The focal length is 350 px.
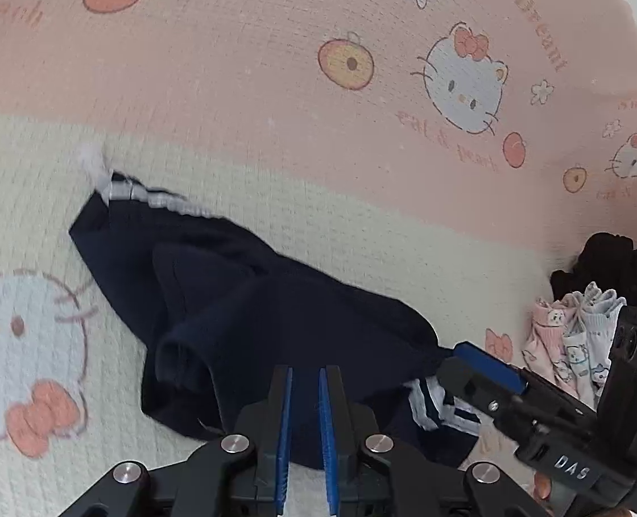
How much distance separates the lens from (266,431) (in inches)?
3.04

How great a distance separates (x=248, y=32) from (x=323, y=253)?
232 millimetres

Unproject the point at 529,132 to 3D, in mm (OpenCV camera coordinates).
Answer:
(342, -210, 472)

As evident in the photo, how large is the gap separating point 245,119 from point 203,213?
10.2cm

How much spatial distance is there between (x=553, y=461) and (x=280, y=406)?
153 mm

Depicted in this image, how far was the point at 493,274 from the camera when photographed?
357mm

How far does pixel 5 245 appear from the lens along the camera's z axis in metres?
0.141

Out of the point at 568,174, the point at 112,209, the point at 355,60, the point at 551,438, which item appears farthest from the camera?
the point at 568,174

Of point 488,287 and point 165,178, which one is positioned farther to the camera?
point 488,287

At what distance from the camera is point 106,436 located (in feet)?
0.447

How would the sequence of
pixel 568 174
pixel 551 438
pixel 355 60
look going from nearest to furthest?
pixel 551 438, pixel 355 60, pixel 568 174

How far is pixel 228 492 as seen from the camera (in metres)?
0.059

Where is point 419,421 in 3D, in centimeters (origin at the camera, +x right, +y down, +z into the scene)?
(6.6, 10.4, 20.1)

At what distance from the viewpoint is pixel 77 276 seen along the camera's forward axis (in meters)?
0.159

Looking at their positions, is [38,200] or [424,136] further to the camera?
[424,136]

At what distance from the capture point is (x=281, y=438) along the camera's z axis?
0.076m

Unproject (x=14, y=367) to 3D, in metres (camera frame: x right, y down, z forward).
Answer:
(-0.155, 0.053, 0.123)

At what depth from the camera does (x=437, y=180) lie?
14.32 inches

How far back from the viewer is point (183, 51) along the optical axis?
25.8 centimetres

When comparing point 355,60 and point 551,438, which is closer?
point 551,438

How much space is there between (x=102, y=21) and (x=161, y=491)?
36.1cm

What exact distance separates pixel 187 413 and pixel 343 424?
0.349ft

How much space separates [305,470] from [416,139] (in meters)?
0.341
